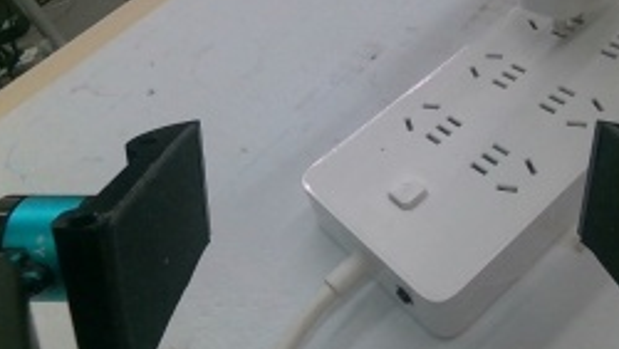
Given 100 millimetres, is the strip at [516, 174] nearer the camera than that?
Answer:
No.
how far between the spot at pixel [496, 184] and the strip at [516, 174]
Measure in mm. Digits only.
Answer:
9
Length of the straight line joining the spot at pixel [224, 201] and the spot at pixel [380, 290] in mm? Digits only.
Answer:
98
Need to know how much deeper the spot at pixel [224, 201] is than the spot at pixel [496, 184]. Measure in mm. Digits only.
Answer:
76
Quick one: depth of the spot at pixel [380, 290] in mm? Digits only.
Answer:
220
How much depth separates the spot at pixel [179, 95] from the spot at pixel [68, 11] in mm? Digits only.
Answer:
1626
